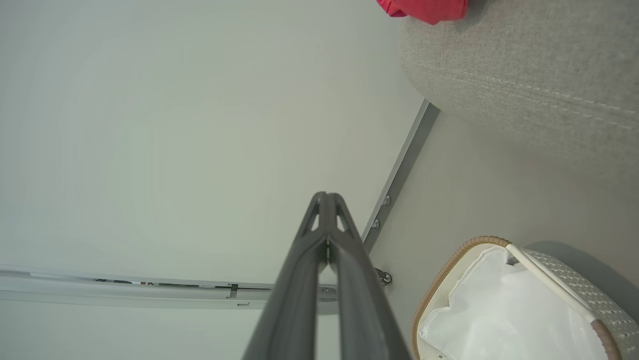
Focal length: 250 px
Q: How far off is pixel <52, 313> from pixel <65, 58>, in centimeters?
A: approx. 63.2 cm
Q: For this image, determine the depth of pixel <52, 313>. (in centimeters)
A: approx. 59.0 cm
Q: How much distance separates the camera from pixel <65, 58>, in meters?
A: approx. 0.474 m
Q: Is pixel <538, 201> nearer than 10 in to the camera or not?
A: no
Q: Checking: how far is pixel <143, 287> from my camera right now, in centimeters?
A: approx. 72.7 cm
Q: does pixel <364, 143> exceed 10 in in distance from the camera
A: yes
